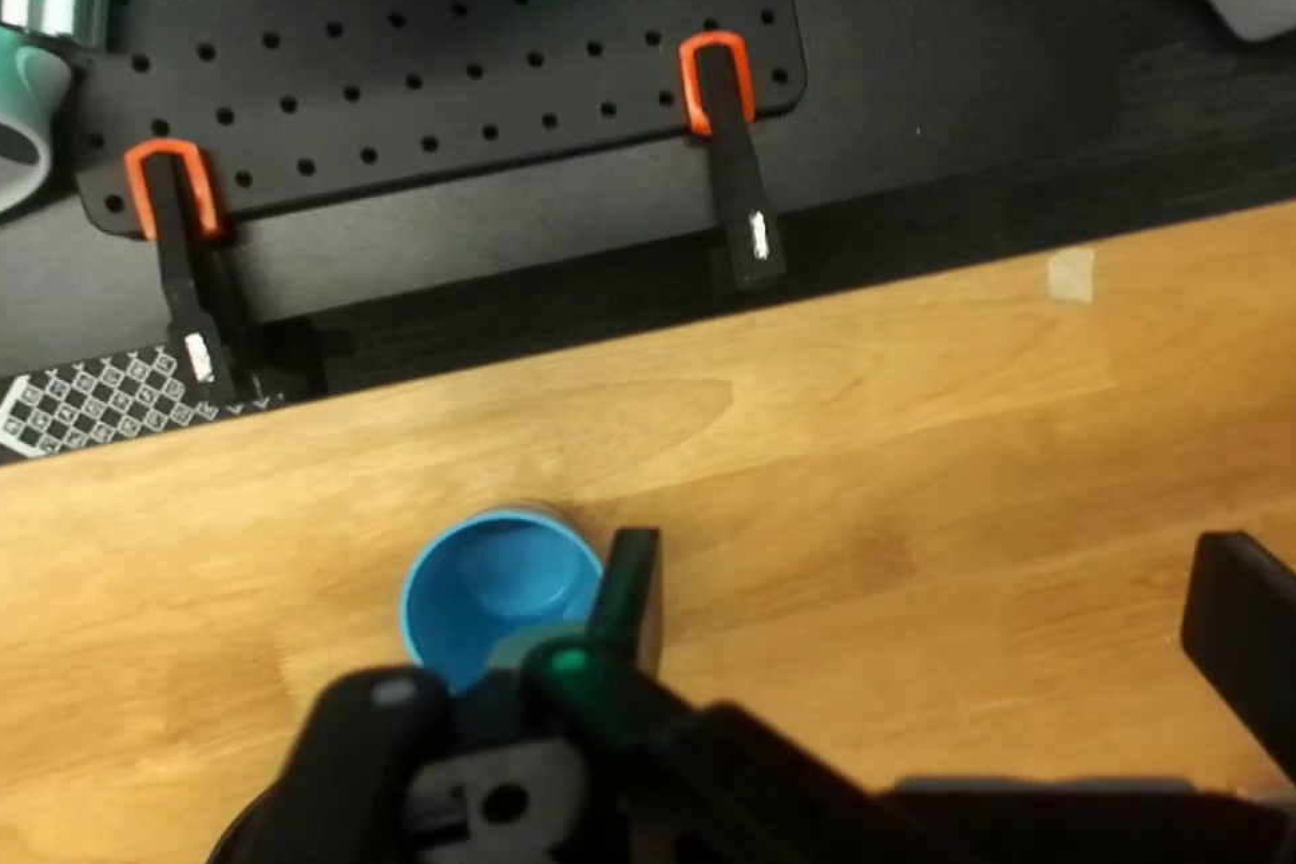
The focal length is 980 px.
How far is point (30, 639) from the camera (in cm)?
42.4
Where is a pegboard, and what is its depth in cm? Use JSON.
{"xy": [356, 84], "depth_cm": 40.4}
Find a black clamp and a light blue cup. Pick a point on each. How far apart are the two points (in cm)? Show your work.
Black clamp: pixel (713, 51), depth: about 41.5 cm
Light blue cup: pixel (504, 577), depth: about 44.7 cm
Gap across the image: about 24.5 cm
Depth gap = 44.7 - 41.5 = 3.2 cm
Straight-line distance = sqrt(gap across the image^2 + depth gap^2) = sqrt(24.5^2 + 3.2^2) = 24.7 cm
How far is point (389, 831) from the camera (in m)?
0.089
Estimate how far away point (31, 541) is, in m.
0.419
